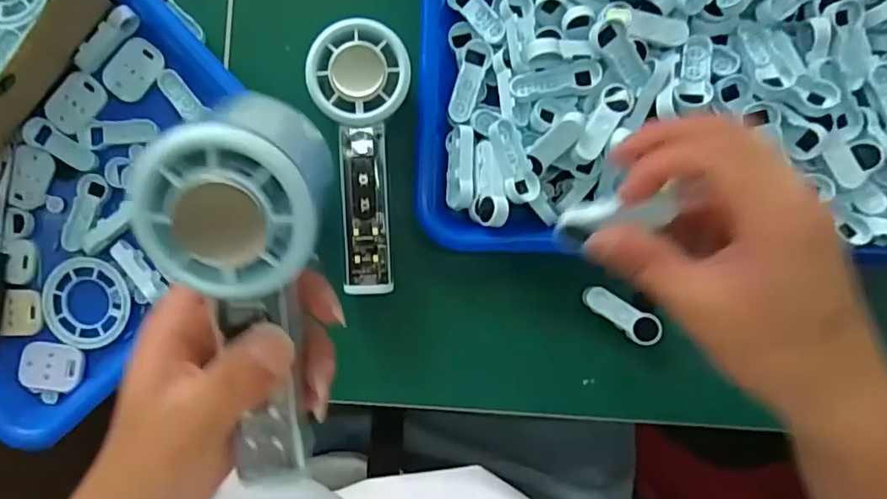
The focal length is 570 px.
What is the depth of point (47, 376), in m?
0.37
